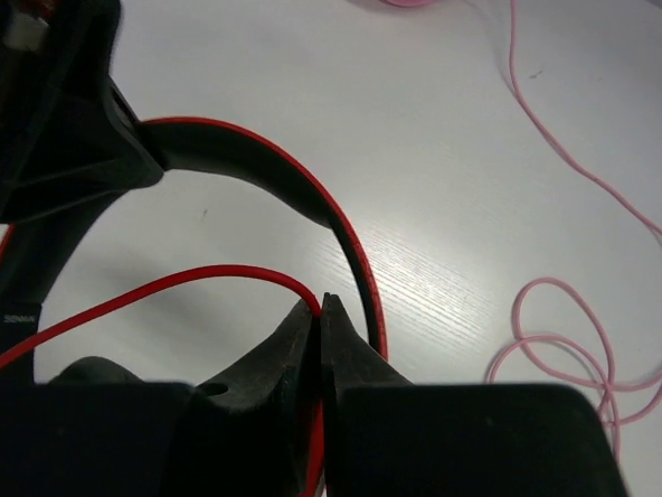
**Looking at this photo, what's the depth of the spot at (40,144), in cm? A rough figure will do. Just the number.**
15

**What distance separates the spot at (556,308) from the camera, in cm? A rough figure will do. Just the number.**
42

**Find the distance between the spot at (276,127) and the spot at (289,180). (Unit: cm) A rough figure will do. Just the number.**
25

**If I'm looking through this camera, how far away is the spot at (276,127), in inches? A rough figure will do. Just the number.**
17

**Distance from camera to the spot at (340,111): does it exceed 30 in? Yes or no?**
no

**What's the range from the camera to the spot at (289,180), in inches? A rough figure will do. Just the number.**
7

